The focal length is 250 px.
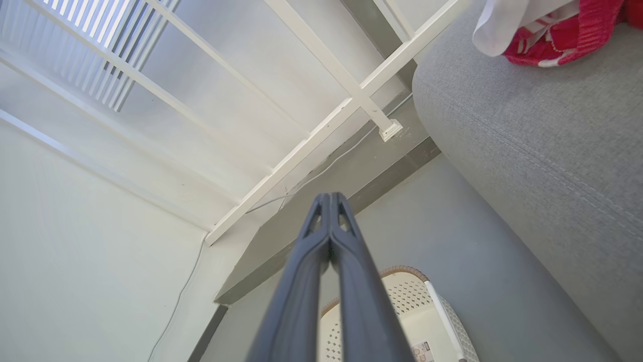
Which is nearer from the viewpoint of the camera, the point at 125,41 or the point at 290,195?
the point at 125,41

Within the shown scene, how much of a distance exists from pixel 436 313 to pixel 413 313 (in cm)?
4.5

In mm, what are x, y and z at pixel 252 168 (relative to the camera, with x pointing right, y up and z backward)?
(-313, 52, -1122)

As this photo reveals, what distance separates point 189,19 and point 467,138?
0.897 m

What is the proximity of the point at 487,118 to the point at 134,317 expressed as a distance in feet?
3.849

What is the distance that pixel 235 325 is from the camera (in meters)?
0.958

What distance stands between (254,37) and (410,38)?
0.506 metres

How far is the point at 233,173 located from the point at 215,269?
41.6 cm

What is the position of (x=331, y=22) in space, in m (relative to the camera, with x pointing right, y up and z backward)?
(0.032, 0.531, -0.821)

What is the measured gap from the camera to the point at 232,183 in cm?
109.4

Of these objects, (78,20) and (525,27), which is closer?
(525,27)

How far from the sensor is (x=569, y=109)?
0.595 feet

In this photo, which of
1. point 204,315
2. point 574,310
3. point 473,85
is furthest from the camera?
point 204,315

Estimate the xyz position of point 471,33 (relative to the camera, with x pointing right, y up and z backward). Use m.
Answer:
(0.198, 0.194, -0.317)

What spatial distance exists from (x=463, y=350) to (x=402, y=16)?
712mm

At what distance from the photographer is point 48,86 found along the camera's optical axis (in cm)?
64.3

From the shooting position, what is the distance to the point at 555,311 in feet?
1.164

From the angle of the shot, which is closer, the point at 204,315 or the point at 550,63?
the point at 550,63

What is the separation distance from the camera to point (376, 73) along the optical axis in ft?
2.290

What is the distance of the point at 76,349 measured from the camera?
73.6cm

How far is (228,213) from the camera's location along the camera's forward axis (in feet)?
3.192

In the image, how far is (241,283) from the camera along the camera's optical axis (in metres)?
0.985

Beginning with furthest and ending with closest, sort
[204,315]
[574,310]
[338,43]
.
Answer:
[204,315] > [338,43] > [574,310]
